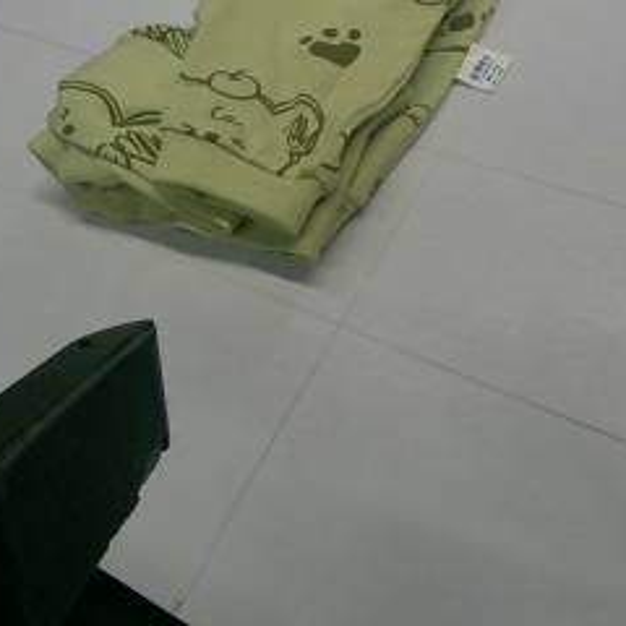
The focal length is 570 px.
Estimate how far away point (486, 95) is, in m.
0.264
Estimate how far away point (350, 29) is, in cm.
26.2
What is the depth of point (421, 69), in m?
0.265
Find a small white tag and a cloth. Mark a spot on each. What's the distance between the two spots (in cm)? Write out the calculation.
Small white tag: at (486, 63), depth ≈ 27.1 cm
Cloth: at (233, 126), depth ≈ 22.5 cm
Gap across the image ≈ 11.8 cm
Depth gap = 27.1 - 22.5 = 4.6 cm
Total distance = √(gap across the image² + depth gap²) = √(11.8² + 4.6²) = 12.7 cm
